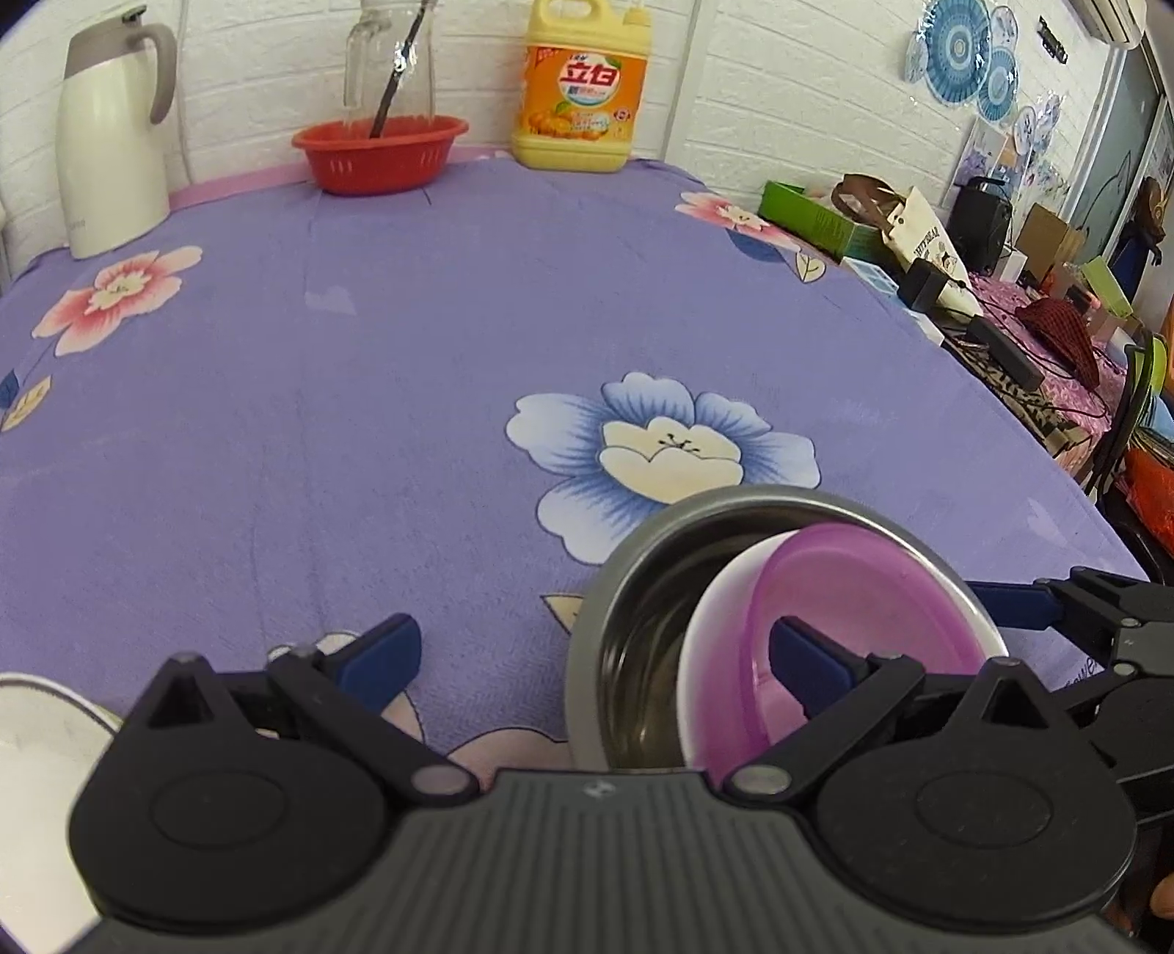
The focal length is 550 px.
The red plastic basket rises 6.1 centimeters from the work surface.
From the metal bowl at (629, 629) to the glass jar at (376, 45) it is 54.4 centimeters.
